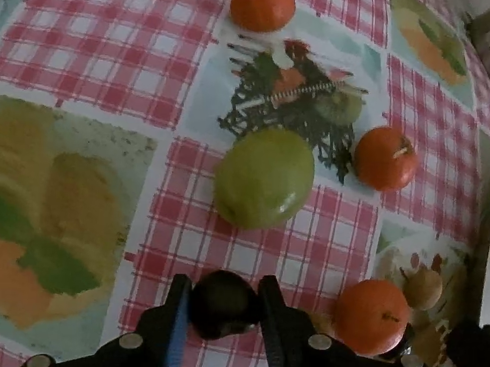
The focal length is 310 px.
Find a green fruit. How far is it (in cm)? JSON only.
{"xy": [265, 177], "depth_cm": 11.6}
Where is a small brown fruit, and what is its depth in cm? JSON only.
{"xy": [422, 288], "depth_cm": 14.7}
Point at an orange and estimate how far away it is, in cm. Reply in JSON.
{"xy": [385, 157], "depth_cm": 13.8}
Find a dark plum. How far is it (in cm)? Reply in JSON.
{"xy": [225, 309], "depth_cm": 10.7}
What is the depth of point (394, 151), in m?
0.136
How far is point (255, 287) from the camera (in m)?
0.142
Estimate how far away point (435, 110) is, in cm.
19.3
